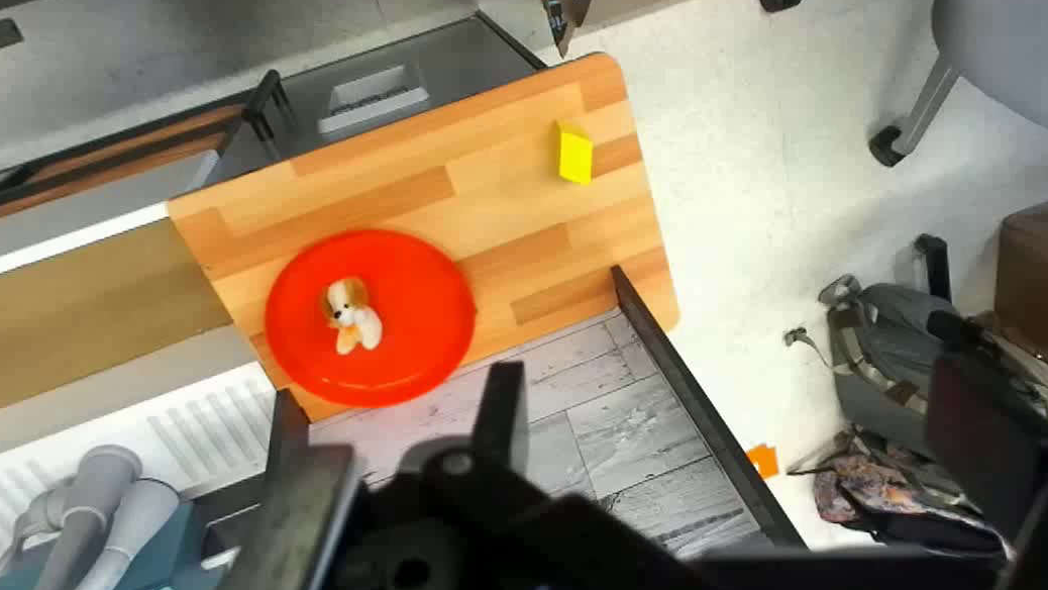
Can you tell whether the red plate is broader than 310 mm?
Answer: no
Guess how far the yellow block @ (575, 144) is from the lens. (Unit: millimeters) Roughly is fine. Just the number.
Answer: 609
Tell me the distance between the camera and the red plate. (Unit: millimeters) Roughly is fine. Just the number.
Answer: 669
